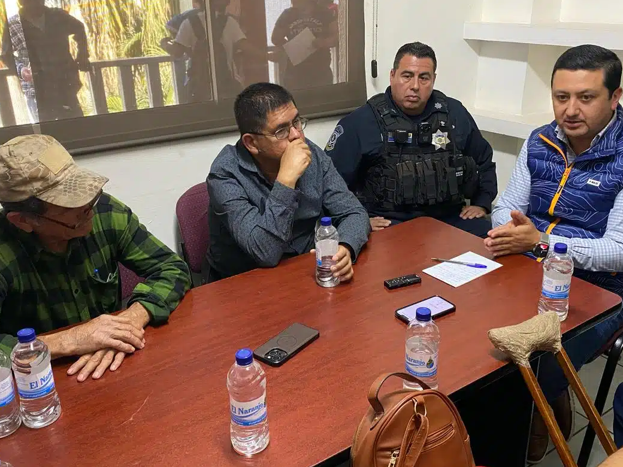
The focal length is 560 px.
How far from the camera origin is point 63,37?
2.27 meters

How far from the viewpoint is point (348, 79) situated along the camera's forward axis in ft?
10.1

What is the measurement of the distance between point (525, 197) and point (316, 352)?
1.29 meters

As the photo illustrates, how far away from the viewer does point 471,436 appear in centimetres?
162

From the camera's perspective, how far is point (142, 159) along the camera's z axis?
8.35 ft

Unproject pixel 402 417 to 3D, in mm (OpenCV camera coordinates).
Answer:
(167, 338, 1039)

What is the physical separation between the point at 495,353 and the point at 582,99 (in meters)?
1.11

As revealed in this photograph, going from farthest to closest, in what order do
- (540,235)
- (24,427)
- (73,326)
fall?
(540,235) → (73,326) → (24,427)

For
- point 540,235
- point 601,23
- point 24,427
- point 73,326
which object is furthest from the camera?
point 601,23

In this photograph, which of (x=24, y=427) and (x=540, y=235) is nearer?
(x=24, y=427)

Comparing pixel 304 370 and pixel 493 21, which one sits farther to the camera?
pixel 493 21

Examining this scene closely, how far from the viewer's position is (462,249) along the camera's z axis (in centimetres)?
197

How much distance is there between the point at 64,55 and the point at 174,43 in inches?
18.2

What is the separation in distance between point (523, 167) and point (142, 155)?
64.7 inches

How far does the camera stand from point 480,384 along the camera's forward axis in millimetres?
1301

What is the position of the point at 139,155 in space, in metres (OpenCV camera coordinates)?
(-0.77, -0.35, 2.53)

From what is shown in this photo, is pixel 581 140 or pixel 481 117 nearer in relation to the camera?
pixel 581 140

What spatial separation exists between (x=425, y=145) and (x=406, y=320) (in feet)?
4.81

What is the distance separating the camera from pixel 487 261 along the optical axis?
1.87 m

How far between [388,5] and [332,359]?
7.49ft

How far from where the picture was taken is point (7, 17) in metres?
2.13

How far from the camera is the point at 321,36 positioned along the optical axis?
292cm

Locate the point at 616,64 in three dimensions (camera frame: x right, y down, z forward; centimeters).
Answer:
(108, -60, 198)
